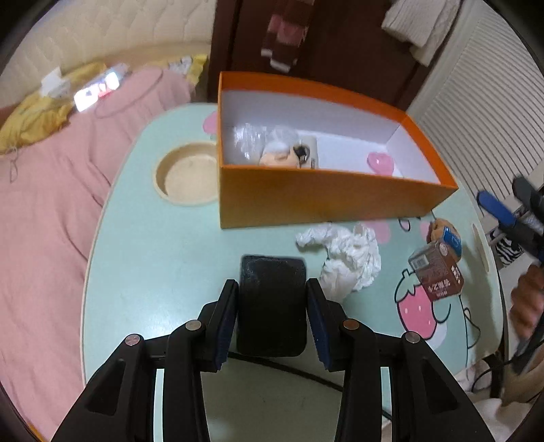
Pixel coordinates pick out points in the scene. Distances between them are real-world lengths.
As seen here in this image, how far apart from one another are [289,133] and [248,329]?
18.6 centimetres

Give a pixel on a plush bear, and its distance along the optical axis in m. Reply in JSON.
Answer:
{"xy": [445, 231], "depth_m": 0.171}

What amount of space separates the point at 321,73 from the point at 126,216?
738mm

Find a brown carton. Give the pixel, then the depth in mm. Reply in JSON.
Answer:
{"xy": [439, 274], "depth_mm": 144}

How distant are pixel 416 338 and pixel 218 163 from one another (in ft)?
0.387

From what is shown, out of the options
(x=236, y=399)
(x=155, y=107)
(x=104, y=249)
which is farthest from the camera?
(x=155, y=107)

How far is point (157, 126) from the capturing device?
19.7 centimetres

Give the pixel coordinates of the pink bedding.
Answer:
(44, 218)

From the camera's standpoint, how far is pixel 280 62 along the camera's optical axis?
1.499ft

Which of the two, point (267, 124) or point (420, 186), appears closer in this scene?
point (420, 186)

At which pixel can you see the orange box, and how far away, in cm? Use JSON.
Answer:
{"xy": [305, 197], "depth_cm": 12.8}

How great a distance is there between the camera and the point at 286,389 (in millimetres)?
106

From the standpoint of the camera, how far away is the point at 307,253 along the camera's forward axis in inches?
6.18

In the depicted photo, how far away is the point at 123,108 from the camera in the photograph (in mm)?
332

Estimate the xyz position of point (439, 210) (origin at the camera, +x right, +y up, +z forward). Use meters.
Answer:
(0.249, 0.031, 0.238)

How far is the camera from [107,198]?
14.1cm

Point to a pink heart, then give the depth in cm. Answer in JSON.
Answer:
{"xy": [381, 162], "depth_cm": 22.4}

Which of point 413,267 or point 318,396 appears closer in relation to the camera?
point 318,396

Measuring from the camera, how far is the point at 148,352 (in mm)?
62

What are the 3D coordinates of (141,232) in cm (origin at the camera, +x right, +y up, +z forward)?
(-9.8, 0.0, 13.6)

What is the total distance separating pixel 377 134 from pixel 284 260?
23.5cm

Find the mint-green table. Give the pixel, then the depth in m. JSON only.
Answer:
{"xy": [153, 265], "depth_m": 0.127}

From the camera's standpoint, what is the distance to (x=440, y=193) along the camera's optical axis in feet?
0.496
